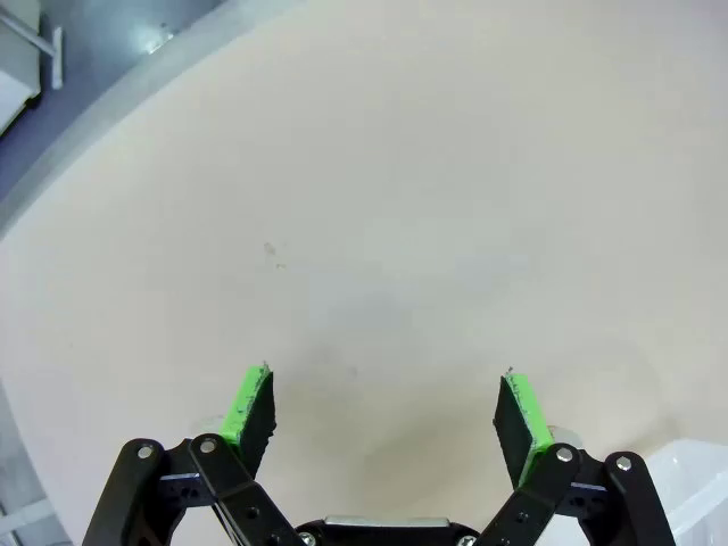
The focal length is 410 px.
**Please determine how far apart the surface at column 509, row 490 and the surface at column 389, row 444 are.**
~81 mm

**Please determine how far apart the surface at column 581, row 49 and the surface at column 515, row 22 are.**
~52 mm

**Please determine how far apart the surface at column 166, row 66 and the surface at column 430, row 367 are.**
~1412 mm

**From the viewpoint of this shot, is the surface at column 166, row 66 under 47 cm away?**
no

